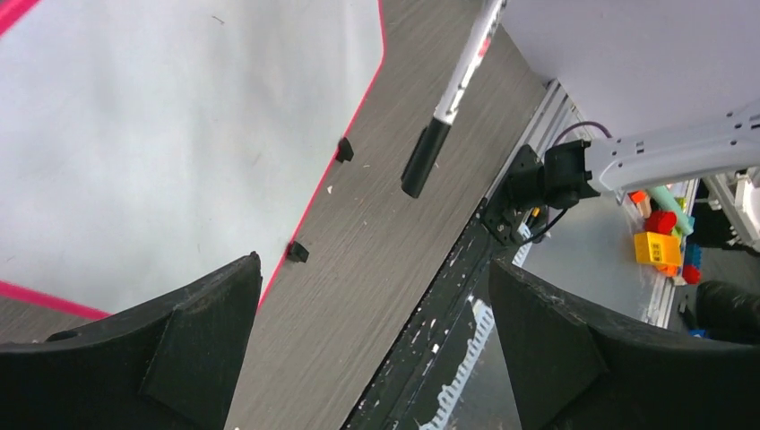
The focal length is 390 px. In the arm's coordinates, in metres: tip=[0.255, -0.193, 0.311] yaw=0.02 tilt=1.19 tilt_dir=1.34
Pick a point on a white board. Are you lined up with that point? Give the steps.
White board: at (180, 102)
Going straight down, the gripper lands at: (227, 295)
Offset right in the picture ≈ -0.071 m
Offset up in the picture ≈ 0.102 m
Picture right, in the arm's axes = (cos(yaw), sin(yaw)) = (cos(0.02), sin(0.02)) = (1.000, 0.020)
Picture up, in the arm's axes = (-sin(yaw), cos(yaw)) = (-0.020, 1.000)
Move = offset right · picture right + offset up · picture up = -0.071 · (1.000, 0.020) + 0.102 · (-0.020, 1.000) = (-0.073, 0.101) m
New position = tip + move = (0.255, -0.193) + (-0.073, 0.101) = (0.182, -0.092) m
Length of the move = √((-0.073)² + 0.101²) = 0.125 m
Lined up (within 0.02 m)? 0.125 ≥ 0.02, so no
